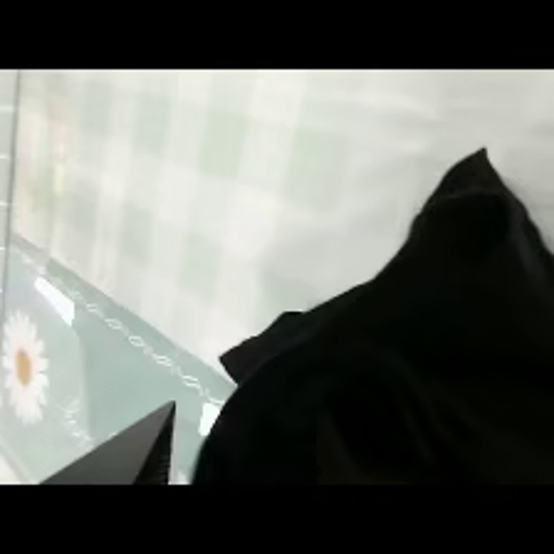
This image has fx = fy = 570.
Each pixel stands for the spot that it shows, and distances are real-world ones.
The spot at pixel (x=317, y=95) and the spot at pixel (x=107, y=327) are 0.261 m apart.
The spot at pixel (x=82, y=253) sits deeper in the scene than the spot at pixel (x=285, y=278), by 0.172 m.
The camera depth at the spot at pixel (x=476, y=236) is 0.224 m.
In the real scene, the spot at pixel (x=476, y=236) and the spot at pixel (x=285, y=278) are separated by 0.111 m, point to point.
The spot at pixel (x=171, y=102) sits 0.374 m from the camera.
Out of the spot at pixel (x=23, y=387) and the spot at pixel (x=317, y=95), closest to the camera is the spot at pixel (x=317, y=95).
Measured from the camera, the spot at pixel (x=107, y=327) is 0.463 m away.
